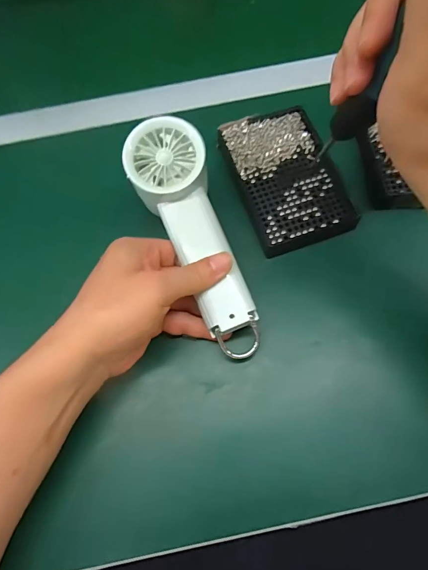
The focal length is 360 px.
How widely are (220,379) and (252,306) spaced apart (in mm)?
67

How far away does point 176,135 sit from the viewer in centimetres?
28.8

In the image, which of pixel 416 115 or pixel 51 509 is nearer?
pixel 416 115

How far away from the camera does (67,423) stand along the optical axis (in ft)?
0.836

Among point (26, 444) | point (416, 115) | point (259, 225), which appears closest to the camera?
point (416, 115)

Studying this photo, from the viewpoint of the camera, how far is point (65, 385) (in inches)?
9.41

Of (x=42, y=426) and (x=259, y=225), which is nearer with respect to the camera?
(x=42, y=426)

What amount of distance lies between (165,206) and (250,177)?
0.102m

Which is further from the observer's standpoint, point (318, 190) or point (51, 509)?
point (318, 190)

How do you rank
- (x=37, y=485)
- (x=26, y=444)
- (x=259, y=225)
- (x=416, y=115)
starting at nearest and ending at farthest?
1. (x=416, y=115)
2. (x=26, y=444)
3. (x=37, y=485)
4. (x=259, y=225)

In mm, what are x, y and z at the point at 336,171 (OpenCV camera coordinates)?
(115, -107, 342)

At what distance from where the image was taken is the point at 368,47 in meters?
0.179

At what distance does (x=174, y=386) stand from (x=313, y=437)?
127 mm

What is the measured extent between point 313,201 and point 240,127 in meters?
0.104

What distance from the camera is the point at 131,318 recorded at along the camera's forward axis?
0.767 ft

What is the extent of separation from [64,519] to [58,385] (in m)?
0.121

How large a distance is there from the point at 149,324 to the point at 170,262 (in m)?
0.071

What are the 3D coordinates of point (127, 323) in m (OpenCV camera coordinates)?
(-0.056, 0.025, 0.233)

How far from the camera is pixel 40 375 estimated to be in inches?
8.98

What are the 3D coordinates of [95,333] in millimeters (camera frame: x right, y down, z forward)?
(-75, 31, 230)

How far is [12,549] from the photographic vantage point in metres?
0.259

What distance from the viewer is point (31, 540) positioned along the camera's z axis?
0.265 meters

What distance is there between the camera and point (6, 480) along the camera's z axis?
224 millimetres
